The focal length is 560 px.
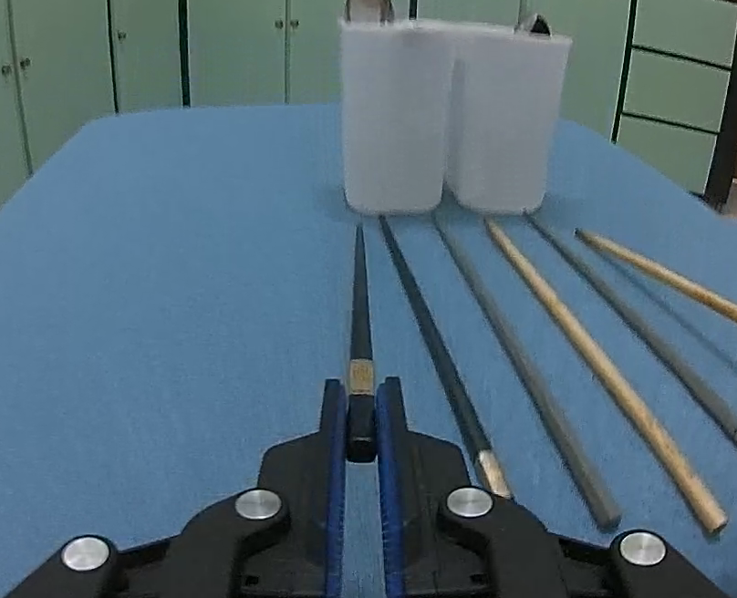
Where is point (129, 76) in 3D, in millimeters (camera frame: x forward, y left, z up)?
(1740, 848, 777)

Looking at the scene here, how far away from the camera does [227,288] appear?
0.901 feet

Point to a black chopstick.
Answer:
(358, 305)

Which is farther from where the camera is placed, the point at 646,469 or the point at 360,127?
the point at 360,127

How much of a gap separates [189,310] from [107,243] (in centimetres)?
9.5

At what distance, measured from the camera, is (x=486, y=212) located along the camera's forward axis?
37.0cm

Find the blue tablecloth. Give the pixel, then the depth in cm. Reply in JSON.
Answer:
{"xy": [141, 324], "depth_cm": 24.5}

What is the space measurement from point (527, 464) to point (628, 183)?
34.0cm

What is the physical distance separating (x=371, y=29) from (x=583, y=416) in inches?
9.25

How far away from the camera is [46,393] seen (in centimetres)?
20.0

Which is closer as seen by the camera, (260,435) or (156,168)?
(260,435)

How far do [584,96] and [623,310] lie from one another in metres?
1.635

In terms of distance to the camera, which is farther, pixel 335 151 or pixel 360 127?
pixel 335 151

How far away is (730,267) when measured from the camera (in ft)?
1.051

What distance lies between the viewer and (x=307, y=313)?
26.1 centimetres

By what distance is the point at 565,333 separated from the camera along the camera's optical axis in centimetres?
25.5

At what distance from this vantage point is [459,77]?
322mm

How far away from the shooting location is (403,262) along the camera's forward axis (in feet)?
0.990

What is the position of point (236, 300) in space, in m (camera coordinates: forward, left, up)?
(0.266, 0.064, -0.001)
